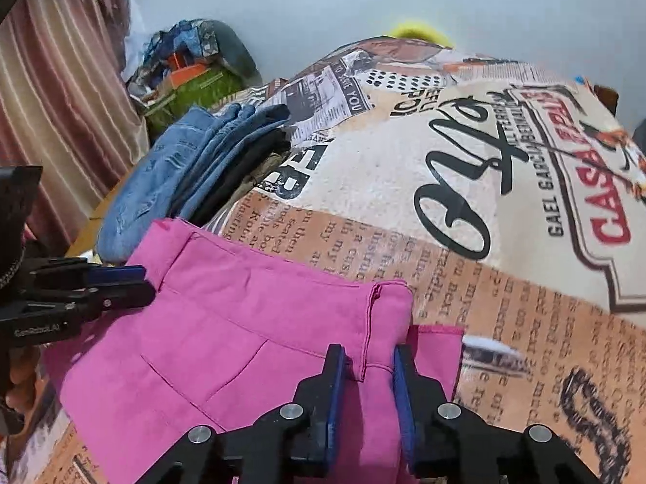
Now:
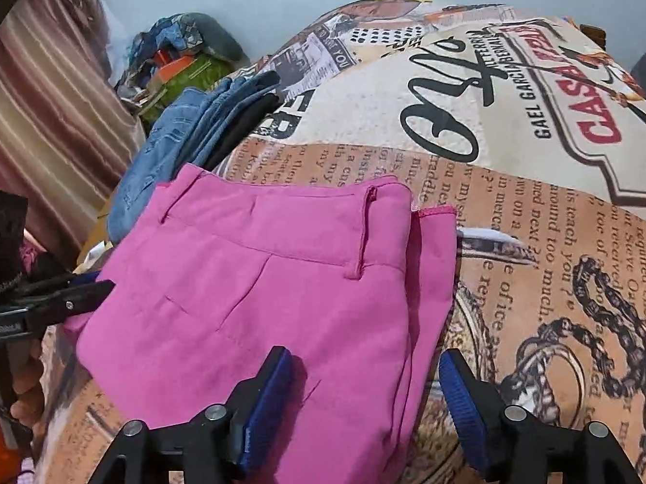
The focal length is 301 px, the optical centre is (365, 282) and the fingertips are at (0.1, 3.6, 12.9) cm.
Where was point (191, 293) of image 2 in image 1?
[176, 365]
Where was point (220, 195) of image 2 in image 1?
[214, 264]
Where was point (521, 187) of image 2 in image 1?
[527, 293]
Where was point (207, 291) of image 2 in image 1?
[193, 366]
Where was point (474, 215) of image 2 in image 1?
[477, 322]
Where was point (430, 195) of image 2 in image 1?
[436, 294]
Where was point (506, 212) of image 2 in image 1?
[508, 321]
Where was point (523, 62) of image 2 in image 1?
[545, 142]
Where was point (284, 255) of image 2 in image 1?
[281, 343]
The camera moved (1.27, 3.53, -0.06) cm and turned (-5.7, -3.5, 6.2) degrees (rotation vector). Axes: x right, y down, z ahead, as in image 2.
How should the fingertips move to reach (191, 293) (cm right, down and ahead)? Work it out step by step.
Same point in image 1: (176, 365)
Lens distortion: too large to triangulate
Depth by eye ~ 13.7 cm
Right of the camera ~ -9.1 cm
Down from the camera ~ 0.6 cm
From the fingertips = (right, down, depth) - fingertips = (-9.1, 0.6, 13.7) - (0.1, 3.6, 12.9) = (-9.2, -3.0, 0.8) cm
Between the fingers? no
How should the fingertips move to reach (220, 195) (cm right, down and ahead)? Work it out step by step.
Same point in image 1: (214, 264)
Lens distortion: too large to triangulate
Depth by eye ~ 17.6 cm
Right of the camera ~ -9.6 cm
Down from the camera ~ -5.8 cm
From the fingertips = (right, down, depth) - fingertips = (-9.6, -5.8, 17.6) - (0.1, 3.6, 12.9) = (-9.7, -9.4, 4.7) cm
Between the fingers? no
